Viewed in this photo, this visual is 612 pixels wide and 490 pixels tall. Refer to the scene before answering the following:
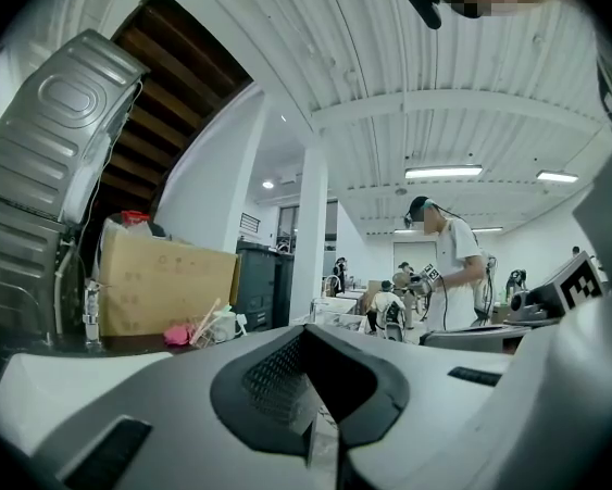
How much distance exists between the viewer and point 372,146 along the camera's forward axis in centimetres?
194.8

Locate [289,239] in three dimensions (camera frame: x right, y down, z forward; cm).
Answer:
(-50.5, -16.7, 503.7)

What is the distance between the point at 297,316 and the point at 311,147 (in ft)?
6.23

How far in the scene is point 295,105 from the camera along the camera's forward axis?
49.53 inches

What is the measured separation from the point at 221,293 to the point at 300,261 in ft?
3.19

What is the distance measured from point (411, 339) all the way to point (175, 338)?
136.86 inches

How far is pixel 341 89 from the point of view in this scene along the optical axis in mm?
1230

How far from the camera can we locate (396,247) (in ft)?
13.50

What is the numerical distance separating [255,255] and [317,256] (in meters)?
0.60

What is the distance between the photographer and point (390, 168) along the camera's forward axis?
235.6 centimetres

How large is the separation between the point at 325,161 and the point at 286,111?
2.396 feet

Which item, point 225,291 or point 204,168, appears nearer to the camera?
point 225,291

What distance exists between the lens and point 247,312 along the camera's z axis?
1.17 metres

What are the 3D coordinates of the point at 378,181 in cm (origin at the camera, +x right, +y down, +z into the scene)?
(134.2, -116.1, 275.2)

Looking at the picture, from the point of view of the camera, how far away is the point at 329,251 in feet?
15.17

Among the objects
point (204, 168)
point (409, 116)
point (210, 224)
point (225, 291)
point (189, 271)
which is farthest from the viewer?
point (409, 116)

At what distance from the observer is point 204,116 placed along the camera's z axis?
4.009ft

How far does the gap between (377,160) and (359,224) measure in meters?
2.09

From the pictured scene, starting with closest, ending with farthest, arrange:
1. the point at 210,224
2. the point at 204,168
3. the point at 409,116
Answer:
the point at 210,224 → the point at 204,168 → the point at 409,116

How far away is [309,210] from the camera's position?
1675 millimetres

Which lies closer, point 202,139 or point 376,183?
point 202,139

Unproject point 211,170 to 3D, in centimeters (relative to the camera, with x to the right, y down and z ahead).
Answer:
(-78.9, -62.2, 118.3)

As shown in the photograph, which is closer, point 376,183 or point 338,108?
point 338,108
